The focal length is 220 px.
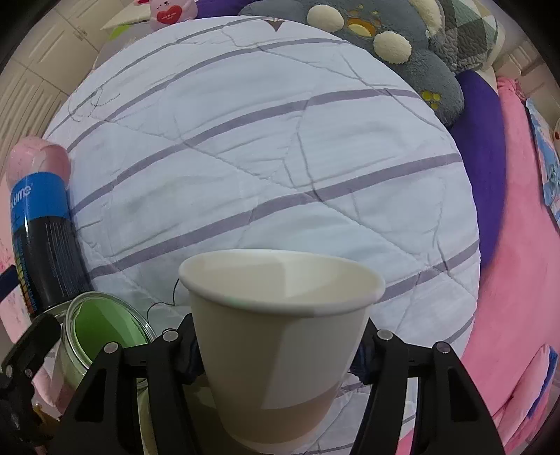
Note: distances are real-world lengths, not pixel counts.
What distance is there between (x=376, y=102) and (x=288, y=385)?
0.172m

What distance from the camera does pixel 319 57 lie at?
0.400ft

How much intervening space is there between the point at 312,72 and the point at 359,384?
0.226m

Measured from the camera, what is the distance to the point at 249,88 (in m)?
0.124

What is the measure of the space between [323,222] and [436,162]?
0.100m

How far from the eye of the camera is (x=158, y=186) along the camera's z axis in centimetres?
12.7

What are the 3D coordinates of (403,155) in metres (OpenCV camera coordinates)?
(0.084, -0.055, 0.117)

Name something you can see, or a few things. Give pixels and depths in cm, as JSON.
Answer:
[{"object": "white paper cup", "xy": [280, 336], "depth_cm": 5.5}, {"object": "striped bedspread", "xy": [245, 157], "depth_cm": 12.4}]

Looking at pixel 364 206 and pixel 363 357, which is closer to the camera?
pixel 363 357

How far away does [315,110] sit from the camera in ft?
0.399

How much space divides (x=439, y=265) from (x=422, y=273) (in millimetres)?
17

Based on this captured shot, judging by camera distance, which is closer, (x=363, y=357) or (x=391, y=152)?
(x=363, y=357)

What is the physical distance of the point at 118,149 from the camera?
0.129 m

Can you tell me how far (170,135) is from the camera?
127 millimetres

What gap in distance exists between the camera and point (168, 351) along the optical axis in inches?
2.69

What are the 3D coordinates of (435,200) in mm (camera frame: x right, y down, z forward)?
(109, -27, 117)

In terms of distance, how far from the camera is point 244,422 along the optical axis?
7.2cm
